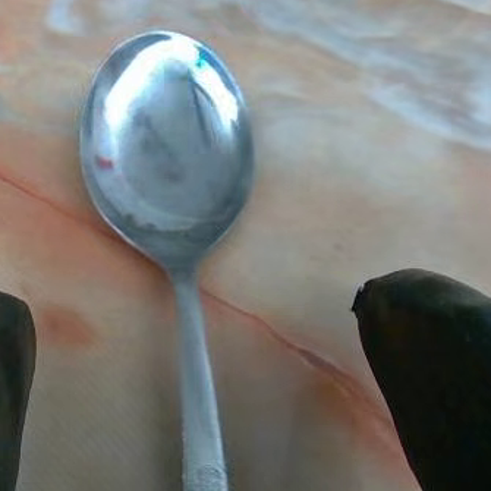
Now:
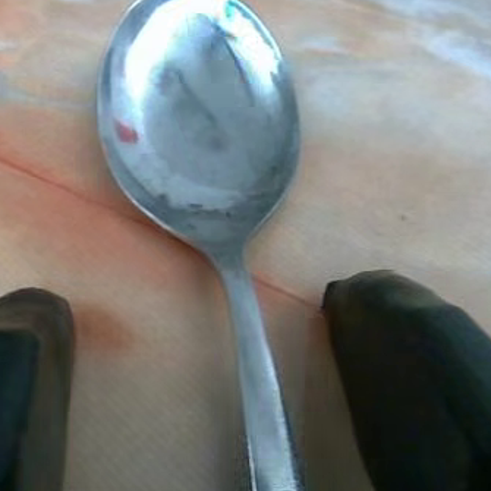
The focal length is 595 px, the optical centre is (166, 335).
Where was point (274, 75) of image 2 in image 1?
[233, 121]
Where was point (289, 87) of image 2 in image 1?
[246, 131]
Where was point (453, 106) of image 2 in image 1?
[392, 152]
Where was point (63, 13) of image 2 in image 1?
[57, 44]
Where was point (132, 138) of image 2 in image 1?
[107, 164]
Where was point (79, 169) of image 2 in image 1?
[61, 186]
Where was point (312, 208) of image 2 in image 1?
[260, 234]
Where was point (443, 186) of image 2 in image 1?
[374, 222]
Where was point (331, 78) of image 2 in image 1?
[289, 120]
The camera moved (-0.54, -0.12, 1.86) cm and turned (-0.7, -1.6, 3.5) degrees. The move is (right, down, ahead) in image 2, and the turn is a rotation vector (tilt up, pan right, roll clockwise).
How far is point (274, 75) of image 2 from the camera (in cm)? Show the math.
Match in image 1: (233, 121)
Lens distortion: small
Corrected for the turn = (233, 121) rotated by (0.7, 1.6, -3.5) degrees = (237, 108)
Shift in x = 237 - 274 = -37 px
Pixels from centre = 237 - 166 = 71 px
Depth = (focal length · move right - pixels from centre · move ahead) / shift = (595 · (-0.54) - 71 · 1.86) / (-37) = (-321.3 - 132.06) / (-37) = -453.36 / (-37) = 12.3 cm
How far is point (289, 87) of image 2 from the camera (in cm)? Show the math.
Match in image 1: (246, 131)
Lens distortion: small
Corrected for the turn = (246, 131) rotated by (0.7, 1.6, -3.5) degrees = (250, 117)
Shift in x = 250 - 289 = -39 px
Pixels from centre = 250 - 166 = 84 px
Depth = (focal length · move right - pixels from centre · move ahead) / shift = (595 · (-0.54) - 84 · 1.86) / (-39) = (-321.3 - 156.24) / (-39) = -477.54 / (-39) = 12.2 cm
